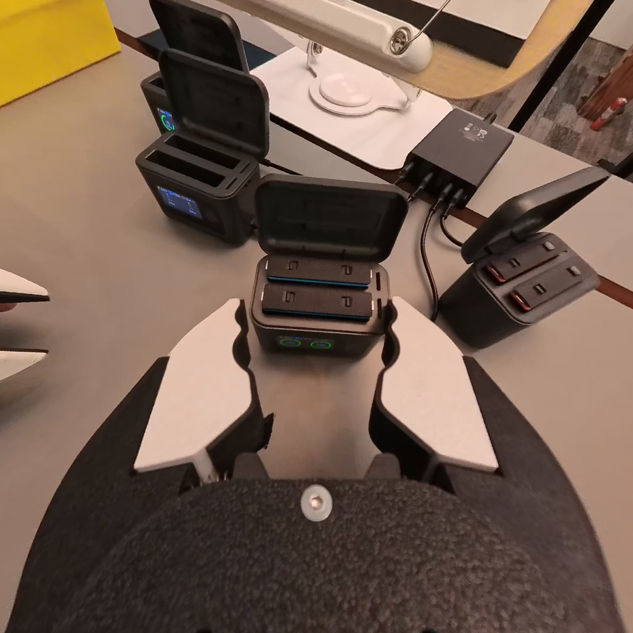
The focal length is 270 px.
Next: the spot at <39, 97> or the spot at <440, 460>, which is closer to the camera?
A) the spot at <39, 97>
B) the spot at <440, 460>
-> B)
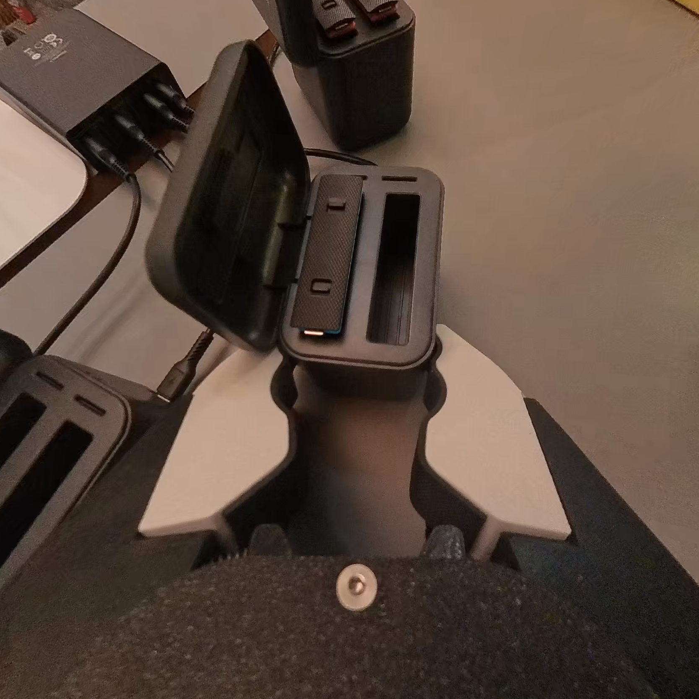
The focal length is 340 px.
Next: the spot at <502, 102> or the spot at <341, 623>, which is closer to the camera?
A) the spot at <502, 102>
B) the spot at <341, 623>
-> B)
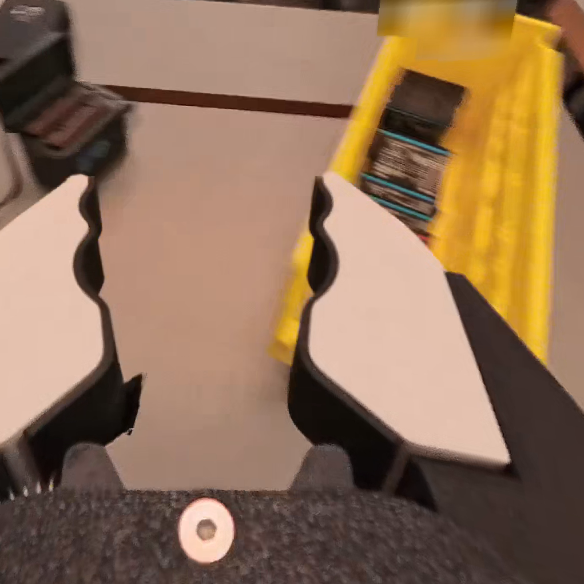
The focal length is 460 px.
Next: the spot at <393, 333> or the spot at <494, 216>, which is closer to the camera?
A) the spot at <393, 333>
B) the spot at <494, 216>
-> A)
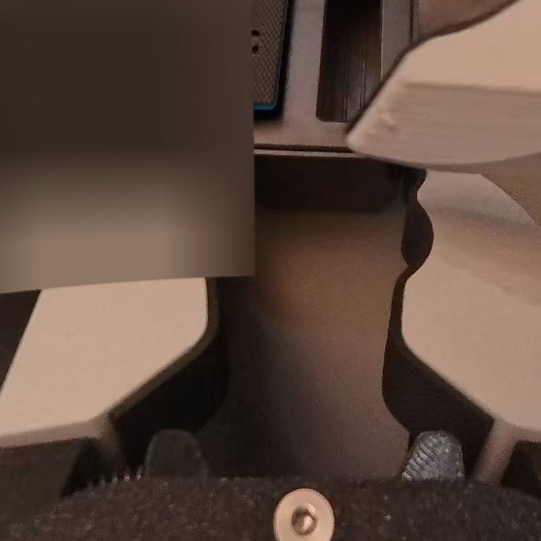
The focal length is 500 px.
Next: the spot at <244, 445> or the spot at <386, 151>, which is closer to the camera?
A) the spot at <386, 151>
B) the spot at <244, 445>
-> A)
